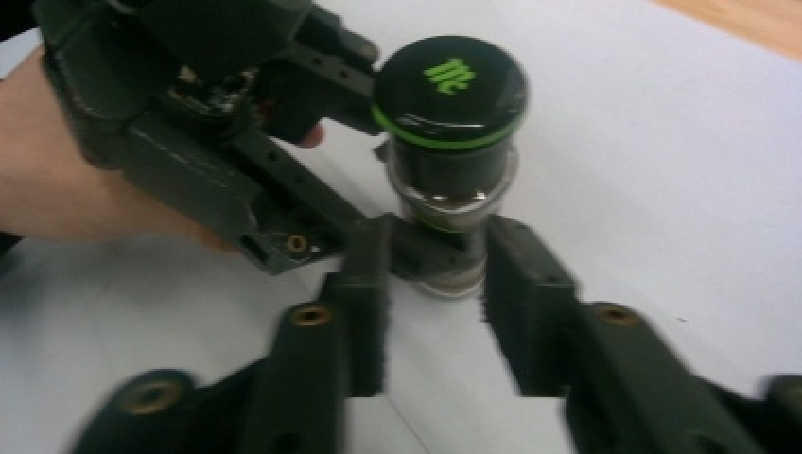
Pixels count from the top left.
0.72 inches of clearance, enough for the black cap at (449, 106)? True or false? False
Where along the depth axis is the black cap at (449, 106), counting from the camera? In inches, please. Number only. 4.0
